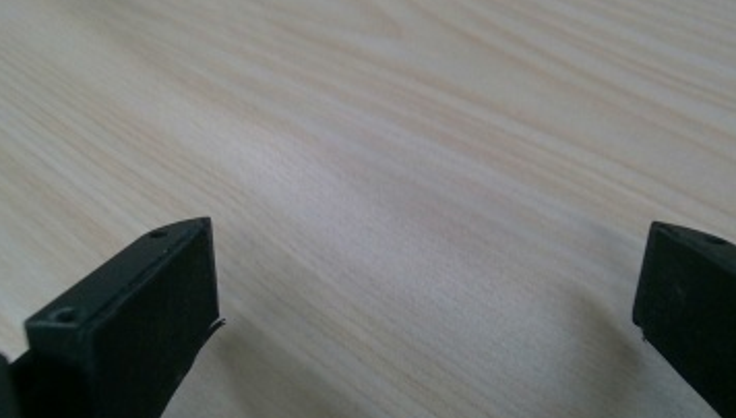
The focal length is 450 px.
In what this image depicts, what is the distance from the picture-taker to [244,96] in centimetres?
13.8

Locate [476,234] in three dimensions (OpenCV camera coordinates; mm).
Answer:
(28, 7, 114)

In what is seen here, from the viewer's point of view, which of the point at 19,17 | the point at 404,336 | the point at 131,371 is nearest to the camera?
the point at 131,371

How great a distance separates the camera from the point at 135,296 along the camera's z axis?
2.46 inches

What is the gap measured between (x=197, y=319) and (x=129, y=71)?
10.0cm

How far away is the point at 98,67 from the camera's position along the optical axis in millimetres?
145

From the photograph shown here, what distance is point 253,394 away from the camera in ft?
0.318

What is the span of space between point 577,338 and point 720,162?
0.232 ft

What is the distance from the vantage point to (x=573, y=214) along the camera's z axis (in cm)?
11.6

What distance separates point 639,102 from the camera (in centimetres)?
13.4

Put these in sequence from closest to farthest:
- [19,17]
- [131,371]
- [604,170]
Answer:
[131,371] < [604,170] < [19,17]

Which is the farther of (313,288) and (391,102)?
(391,102)

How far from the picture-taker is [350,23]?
0.153 meters

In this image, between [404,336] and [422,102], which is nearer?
[404,336]

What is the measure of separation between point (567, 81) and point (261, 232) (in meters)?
0.104

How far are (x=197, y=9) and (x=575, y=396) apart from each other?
0.540 feet

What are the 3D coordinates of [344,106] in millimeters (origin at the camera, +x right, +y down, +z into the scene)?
(-7, -31, 135)

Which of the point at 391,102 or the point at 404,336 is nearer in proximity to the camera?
the point at 404,336

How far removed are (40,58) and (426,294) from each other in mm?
145

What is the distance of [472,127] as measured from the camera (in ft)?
0.429

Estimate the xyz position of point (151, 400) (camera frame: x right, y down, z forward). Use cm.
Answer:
(-3.2, 2.9, 6.8)

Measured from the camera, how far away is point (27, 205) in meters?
0.120

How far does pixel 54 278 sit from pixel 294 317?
0.060 m
